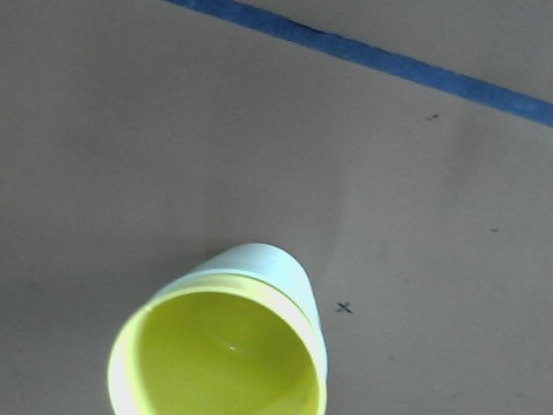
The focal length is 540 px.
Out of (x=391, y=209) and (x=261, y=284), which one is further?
(x=391, y=209)

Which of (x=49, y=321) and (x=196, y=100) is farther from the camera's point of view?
(x=49, y=321)

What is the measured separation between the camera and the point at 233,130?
27.2 centimetres

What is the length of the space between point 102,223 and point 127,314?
0.052 m

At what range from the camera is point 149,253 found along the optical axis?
288 mm

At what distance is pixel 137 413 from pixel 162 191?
118mm

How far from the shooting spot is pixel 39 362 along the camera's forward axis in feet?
1.008

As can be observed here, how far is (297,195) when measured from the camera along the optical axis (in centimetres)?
27.5

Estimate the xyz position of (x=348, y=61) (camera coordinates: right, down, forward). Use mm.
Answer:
(34, -70, 261)

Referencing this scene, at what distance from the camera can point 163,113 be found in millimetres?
274

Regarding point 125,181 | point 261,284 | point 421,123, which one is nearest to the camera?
point 261,284

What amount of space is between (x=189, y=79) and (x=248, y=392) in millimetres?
152

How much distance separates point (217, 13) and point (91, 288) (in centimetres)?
15.9

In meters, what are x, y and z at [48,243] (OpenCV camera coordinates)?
(-0.123, 0.019, 0.293)

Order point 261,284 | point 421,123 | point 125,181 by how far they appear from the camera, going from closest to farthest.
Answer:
point 261,284 < point 421,123 < point 125,181

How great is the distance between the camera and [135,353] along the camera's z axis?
0.204 m

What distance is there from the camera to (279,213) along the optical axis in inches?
10.91

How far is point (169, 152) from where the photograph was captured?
10.92 inches

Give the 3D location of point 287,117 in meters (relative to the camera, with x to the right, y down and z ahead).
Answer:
(0.005, -0.044, 0.268)

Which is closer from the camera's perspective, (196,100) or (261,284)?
(261,284)

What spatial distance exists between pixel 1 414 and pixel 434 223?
270 millimetres

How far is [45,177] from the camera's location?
0.287m

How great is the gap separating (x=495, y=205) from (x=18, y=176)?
0.806 ft
